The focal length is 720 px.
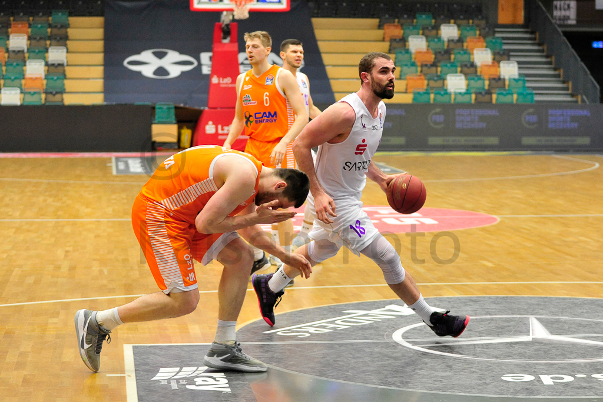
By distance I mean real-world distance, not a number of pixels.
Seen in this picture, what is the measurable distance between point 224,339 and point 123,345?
793 mm

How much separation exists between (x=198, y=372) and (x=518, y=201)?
797cm

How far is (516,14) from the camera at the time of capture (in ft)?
84.4

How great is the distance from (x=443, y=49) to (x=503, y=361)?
1951cm

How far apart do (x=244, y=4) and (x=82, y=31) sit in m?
8.20

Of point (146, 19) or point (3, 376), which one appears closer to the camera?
point (3, 376)

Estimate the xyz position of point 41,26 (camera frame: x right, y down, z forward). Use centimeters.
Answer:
(-774, -521, 2139)

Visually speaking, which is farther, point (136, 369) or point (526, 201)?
point (526, 201)

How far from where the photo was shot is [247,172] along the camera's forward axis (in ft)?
11.8

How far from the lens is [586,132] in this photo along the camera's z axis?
63.4 ft

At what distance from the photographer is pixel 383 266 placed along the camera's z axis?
441 centimetres

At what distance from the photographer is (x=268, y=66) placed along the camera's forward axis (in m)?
6.65

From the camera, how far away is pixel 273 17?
2273 cm

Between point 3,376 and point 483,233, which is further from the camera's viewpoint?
point 483,233

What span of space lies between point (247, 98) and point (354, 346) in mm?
2983

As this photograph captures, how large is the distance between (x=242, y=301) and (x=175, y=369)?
1.71 feet

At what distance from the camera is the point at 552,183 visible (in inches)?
504

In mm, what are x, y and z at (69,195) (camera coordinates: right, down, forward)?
(-3581, -82, 11102)

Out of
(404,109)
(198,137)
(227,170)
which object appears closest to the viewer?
(227,170)

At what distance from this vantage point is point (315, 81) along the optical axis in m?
21.5

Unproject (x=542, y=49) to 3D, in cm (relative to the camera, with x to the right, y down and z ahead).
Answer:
(809, -510, 2409)

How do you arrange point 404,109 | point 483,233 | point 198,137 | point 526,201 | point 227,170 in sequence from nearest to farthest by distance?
point 227,170, point 483,233, point 526,201, point 198,137, point 404,109

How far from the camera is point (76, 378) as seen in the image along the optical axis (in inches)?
151
